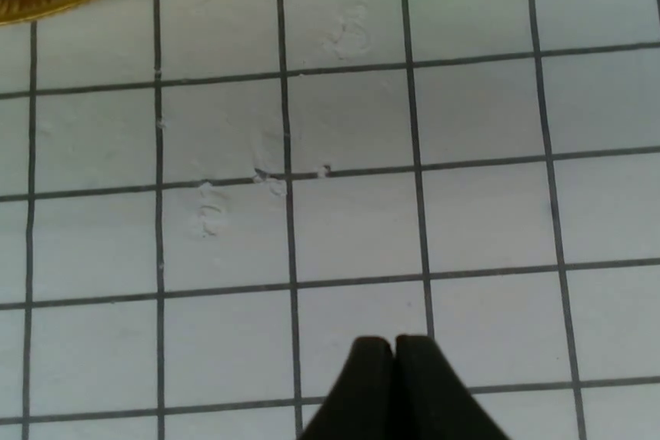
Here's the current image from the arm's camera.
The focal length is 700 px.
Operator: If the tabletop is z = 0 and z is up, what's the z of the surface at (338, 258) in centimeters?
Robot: Its height is 0.0 cm.
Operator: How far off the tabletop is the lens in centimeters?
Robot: The camera is at 25.5 cm.
